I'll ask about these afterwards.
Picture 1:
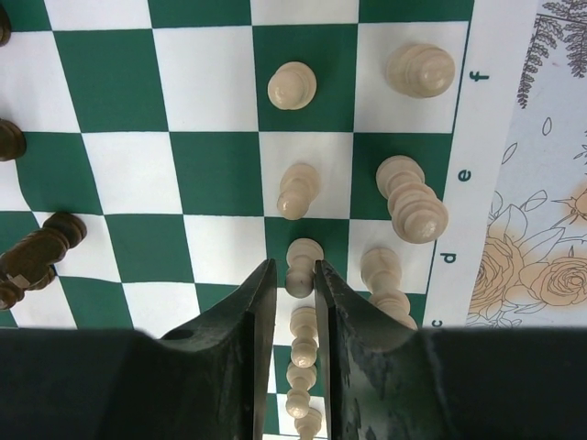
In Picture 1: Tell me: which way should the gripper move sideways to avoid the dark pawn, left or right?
right
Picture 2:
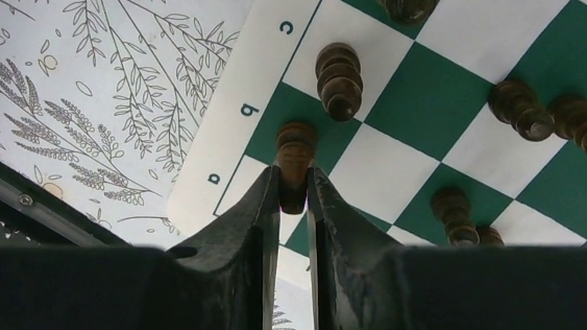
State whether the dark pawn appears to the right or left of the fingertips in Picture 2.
right
